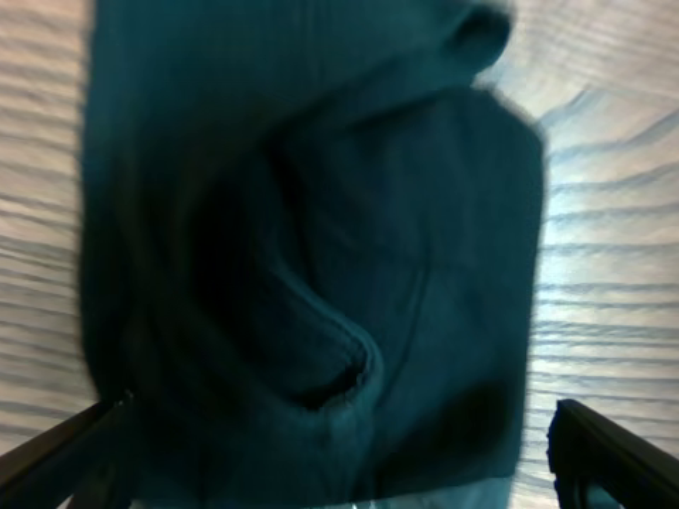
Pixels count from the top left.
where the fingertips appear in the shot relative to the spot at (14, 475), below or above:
Above.
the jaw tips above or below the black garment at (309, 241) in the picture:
Below.
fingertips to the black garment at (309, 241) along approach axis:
5 centimeters.
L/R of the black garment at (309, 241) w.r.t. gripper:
Left.
